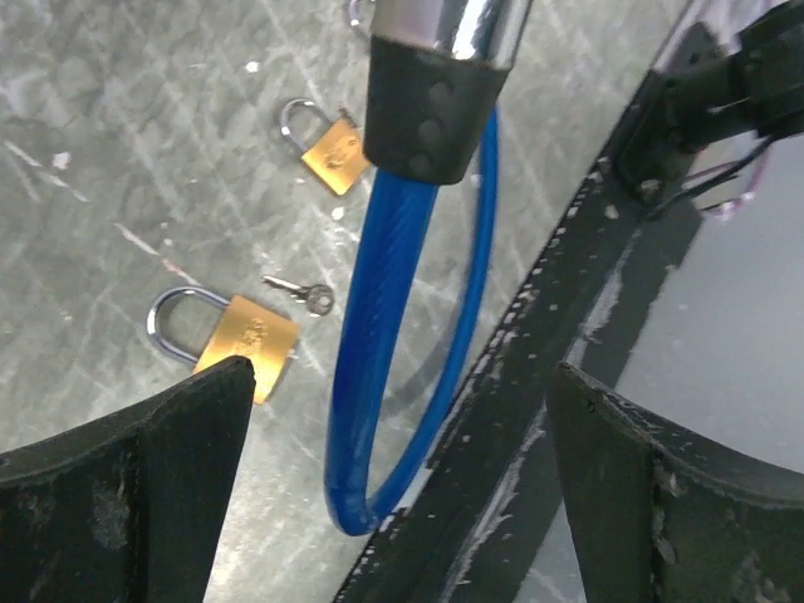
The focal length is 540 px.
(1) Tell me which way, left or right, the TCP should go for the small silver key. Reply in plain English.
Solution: To line up with the small silver key, the gripper must shift left.
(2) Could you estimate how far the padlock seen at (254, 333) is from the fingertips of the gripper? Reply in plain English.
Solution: The padlock seen at (254, 333) is located 16 cm from the end effector's fingertips.
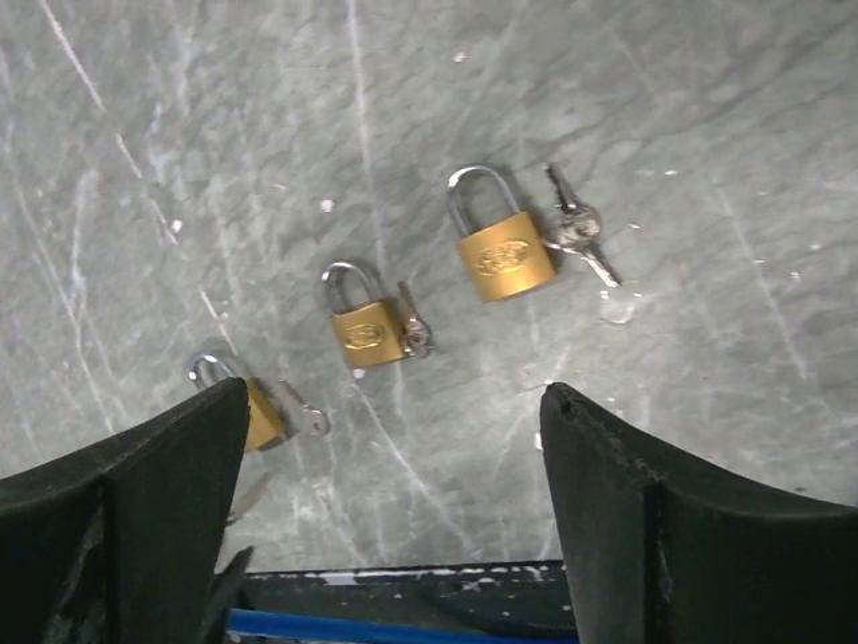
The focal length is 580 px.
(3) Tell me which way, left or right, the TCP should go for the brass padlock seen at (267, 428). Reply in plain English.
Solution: To line up with the brass padlock seen at (267, 428), the gripper must shift left.
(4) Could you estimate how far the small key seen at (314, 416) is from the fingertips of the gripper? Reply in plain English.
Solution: The small key seen at (314, 416) is located 22 cm from the end effector's fingertips.
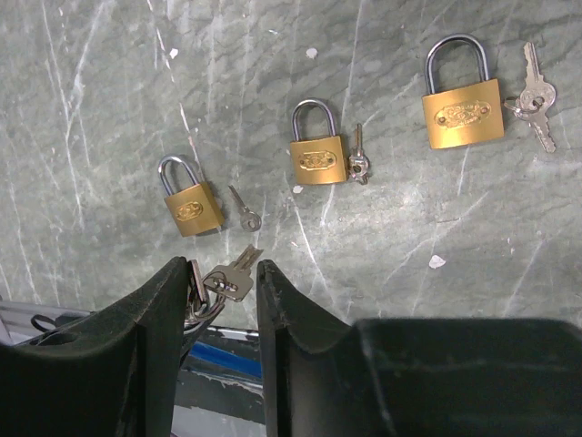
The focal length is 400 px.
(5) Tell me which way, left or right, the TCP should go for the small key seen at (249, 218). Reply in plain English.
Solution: To line up with the small key seen at (249, 218), the gripper must shift right.
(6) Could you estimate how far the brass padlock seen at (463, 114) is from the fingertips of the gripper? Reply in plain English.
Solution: The brass padlock seen at (463, 114) is located 16 cm from the end effector's fingertips.
